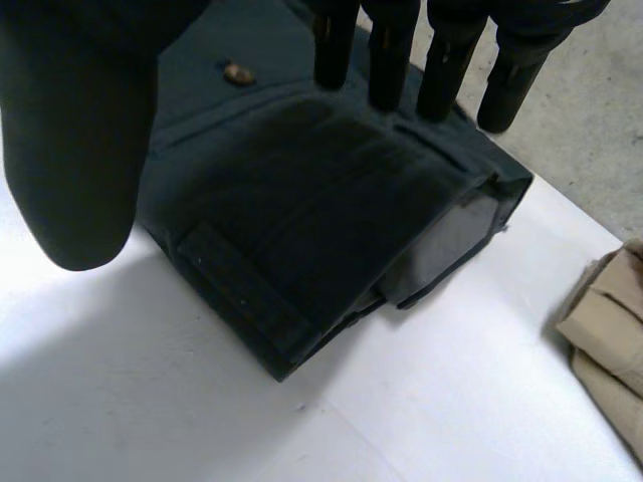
How far away does pixel x=588, y=127 sit from the point where this was shot? No need to be exact. Spell it out.

Fifty-two centimetres

Between pixel x=282, y=434 and pixel x=595, y=468, what's closest to the camera?

Pixel x=282, y=434

Is it more than 10 centimetres from the camera to pixel x=72, y=283? (yes/no)

Yes

If I'm looking through this camera, how far away is pixel x=147, y=291? No need to be exact. Spell it out.

Fourteen centimetres

